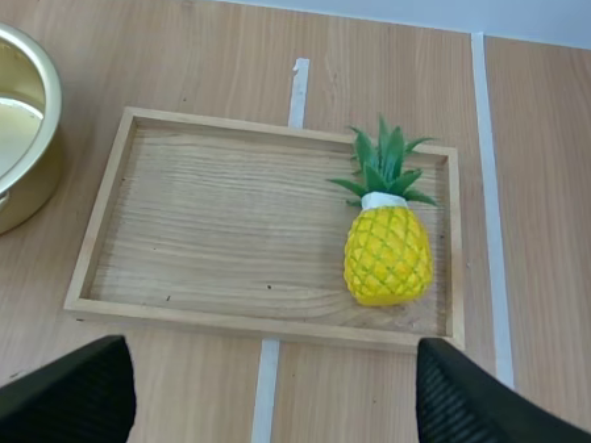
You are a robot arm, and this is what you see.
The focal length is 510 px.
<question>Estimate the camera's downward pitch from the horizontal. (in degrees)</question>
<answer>65</answer>
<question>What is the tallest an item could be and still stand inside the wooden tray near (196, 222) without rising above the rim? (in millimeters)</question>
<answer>16</answer>
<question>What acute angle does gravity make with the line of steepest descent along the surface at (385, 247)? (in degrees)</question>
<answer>74</answer>
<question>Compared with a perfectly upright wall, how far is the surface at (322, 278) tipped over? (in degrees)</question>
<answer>90</answer>
